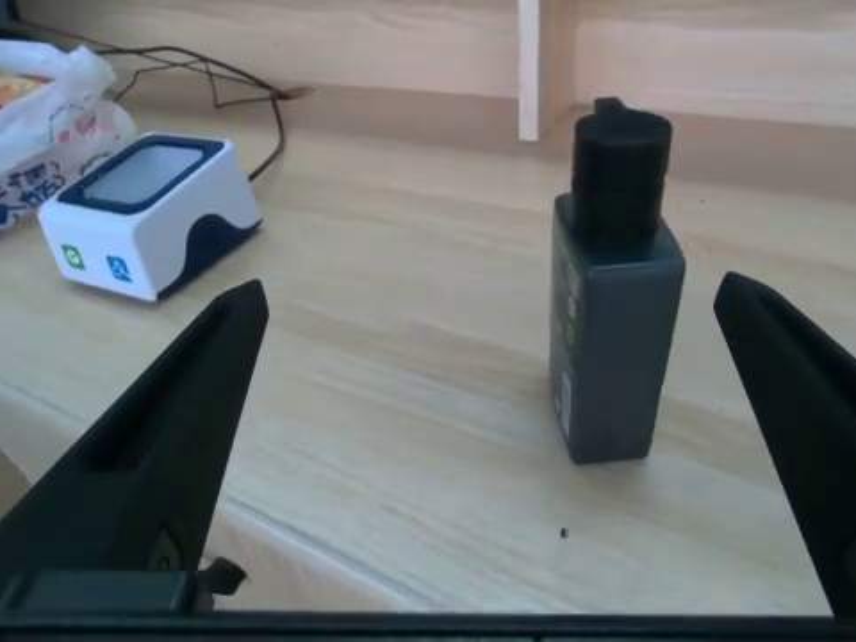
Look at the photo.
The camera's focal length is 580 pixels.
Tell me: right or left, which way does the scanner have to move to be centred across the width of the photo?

right

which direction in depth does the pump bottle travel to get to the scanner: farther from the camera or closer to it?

farther

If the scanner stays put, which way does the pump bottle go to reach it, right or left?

left

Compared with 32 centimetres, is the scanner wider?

Nope

